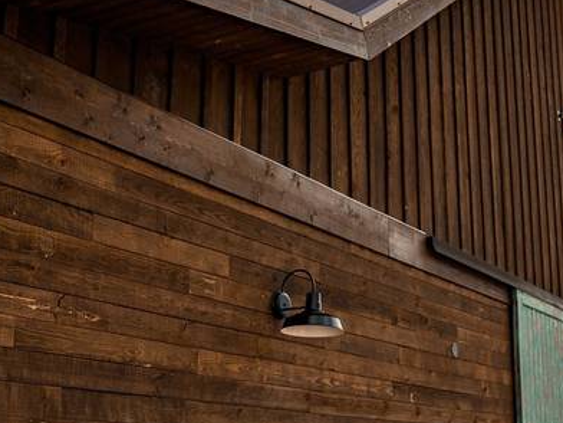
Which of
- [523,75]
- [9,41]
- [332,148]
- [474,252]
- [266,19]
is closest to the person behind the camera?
[9,41]

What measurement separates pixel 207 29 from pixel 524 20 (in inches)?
236

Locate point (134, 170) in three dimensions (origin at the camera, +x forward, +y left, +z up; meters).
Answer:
(4.33, 0.67, 0.19)

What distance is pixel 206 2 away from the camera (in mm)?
4228

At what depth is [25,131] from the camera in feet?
12.7

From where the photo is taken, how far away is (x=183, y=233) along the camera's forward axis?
4509 millimetres

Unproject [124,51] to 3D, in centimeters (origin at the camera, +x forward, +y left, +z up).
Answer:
(447, 74, 77)

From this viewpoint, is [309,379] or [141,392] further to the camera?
[309,379]

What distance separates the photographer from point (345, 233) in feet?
18.8

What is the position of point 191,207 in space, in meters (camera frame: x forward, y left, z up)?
(4.58, 0.44, 0.02)

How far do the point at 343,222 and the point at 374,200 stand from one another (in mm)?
589

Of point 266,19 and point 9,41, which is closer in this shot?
point 9,41

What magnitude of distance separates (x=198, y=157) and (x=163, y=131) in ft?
0.87

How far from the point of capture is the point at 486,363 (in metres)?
7.31

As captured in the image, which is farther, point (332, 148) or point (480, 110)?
point (480, 110)

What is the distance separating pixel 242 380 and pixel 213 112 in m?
1.41

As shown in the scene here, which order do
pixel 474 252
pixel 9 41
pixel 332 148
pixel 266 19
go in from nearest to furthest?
pixel 9 41, pixel 266 19, pixel 332 148, pixel 474 252

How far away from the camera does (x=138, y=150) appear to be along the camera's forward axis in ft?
14.2

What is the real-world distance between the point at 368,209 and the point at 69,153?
2504 millimetres

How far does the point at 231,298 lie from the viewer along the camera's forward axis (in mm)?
4737

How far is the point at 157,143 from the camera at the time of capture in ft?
14.6

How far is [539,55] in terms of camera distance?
986cm

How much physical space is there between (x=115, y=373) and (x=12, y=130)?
43.7 inches
